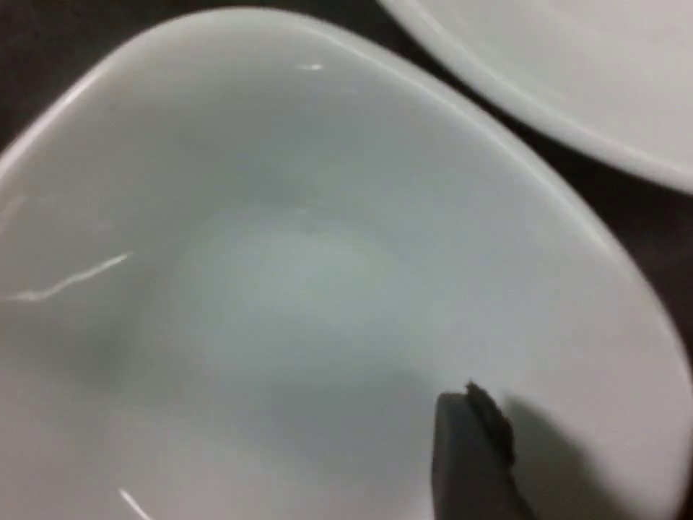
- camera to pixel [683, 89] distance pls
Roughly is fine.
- 121 mm
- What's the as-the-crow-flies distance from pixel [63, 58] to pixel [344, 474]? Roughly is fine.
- 104 mm
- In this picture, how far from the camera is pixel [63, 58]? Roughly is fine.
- 137 mm
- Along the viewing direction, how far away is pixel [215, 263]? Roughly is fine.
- 130 mm
